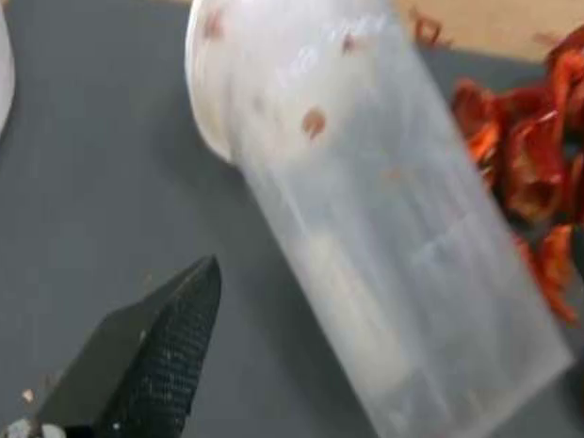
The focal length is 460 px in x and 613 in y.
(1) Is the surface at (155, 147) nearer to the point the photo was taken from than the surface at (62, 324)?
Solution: nope
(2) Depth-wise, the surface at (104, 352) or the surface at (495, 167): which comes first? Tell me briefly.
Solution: That's the surface at (104, 352).
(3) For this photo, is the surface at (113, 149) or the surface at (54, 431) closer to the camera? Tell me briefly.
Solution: The surface at (54, 431) is the nearer one.
